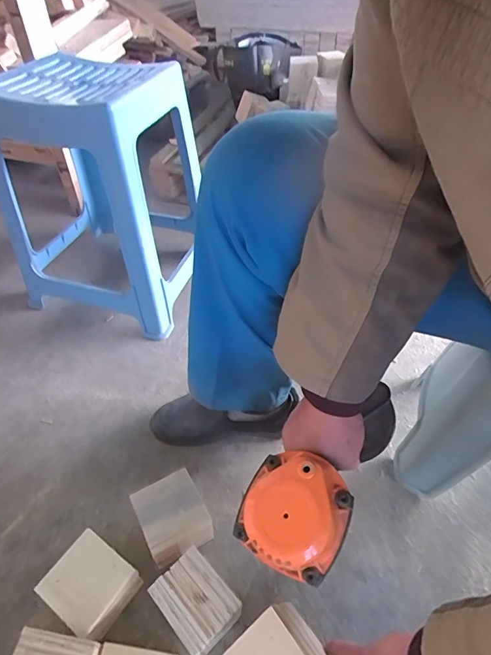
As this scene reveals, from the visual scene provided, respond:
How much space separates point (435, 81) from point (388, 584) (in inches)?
24.70

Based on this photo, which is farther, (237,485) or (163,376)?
(163,376)

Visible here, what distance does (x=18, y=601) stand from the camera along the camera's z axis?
528mm

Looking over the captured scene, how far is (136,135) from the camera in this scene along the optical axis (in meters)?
0.697

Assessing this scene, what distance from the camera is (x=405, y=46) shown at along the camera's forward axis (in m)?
0.196

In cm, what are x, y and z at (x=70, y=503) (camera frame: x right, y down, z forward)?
(-29.2, 29.4, 62.5)

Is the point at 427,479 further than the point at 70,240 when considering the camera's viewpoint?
No

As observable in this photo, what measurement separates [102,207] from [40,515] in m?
0.819

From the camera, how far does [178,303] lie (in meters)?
0.923

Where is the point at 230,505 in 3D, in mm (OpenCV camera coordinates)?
(-25, 298, 639)

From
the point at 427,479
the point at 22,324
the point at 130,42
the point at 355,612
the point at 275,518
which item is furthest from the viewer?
the point at 130,42

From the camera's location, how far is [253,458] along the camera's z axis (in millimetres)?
688

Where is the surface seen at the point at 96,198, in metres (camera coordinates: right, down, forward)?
(-0.410, -0.354, 1.074)

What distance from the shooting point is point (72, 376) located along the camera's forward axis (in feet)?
2.592

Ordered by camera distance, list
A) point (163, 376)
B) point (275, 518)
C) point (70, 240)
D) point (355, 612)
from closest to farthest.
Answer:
point (275, 518)
point (355, 612)
point (163, 376)
point (70, 240)

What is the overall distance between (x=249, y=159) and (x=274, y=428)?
0.446 metres

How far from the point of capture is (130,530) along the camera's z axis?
0.600 meters

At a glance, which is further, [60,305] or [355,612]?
[60,305]

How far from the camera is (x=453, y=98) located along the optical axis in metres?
0.198

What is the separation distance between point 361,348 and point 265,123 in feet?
0.836

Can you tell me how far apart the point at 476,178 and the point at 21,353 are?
0.889 meters

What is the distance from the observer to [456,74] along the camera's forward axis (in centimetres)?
19.2

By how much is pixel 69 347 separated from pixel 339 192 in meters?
0.706
